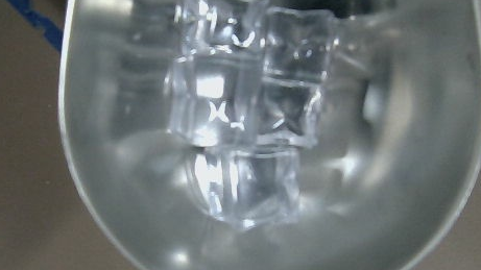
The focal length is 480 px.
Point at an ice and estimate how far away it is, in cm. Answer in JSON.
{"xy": [249, 189], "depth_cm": 12.3}
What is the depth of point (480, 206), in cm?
33.6
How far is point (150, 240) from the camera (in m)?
0.11
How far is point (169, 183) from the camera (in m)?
0.12
